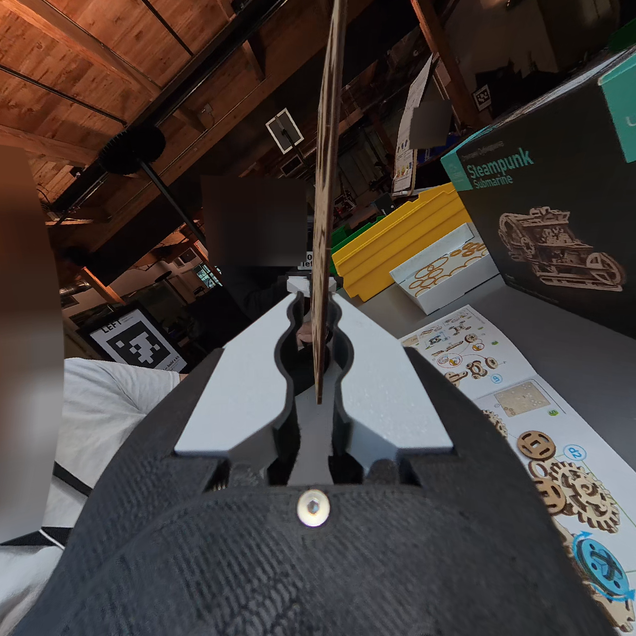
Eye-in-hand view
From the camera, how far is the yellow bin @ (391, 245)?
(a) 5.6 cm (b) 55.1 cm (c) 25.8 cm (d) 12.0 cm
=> (b)
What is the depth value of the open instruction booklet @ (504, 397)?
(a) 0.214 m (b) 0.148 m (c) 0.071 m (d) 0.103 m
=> (a)
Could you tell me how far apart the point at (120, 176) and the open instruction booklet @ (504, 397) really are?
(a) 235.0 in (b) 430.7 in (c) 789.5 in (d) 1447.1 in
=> (a)
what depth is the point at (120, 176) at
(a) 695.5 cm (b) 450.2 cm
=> (b)
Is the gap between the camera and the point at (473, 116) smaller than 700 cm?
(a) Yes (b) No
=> (a)
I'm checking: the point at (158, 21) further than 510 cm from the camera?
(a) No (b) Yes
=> (a)
